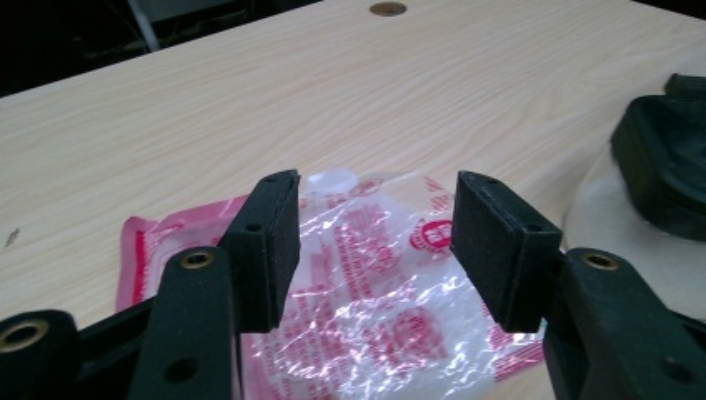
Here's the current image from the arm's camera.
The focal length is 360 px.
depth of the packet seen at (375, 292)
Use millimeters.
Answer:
Roughly 172 mm.
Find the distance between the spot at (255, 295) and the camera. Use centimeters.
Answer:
Approximately 7.9 cm.
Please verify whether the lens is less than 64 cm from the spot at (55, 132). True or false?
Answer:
True
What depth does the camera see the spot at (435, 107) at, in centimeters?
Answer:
Approximately 32.3 cm.
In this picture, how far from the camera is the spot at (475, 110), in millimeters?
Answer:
The depth is 317 mm.
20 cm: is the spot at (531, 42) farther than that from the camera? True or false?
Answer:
True
